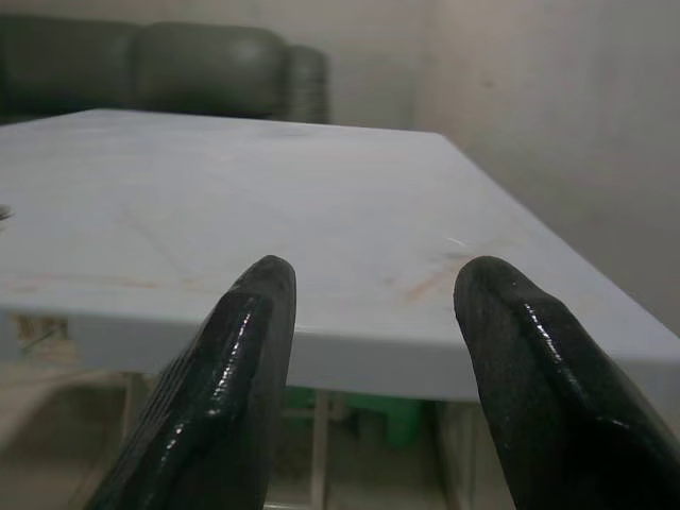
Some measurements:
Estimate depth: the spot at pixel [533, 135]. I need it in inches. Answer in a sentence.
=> The distance from the camera to the spot at pixel [533, 135] is 30.6 in.
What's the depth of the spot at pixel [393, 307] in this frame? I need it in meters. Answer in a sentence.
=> The spot at pixel [393, 307] lies at roughly 0.242 m from the camera.
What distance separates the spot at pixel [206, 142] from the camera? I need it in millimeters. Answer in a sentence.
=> The spot at pixel [206, 142] appears at a camera distance of 682 mm.
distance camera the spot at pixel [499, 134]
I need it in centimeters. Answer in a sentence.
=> Seen from the camera, the spot at pixel [499, 134] lies at a depth of 88.0 cm.
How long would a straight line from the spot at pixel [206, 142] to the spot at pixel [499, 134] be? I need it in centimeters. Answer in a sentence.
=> Measured in 3D, the distance from the spot at pixel [206, 142] to the spot at pixel [499, 134] is 57.4 cm.
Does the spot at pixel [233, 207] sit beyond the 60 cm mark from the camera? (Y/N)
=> N
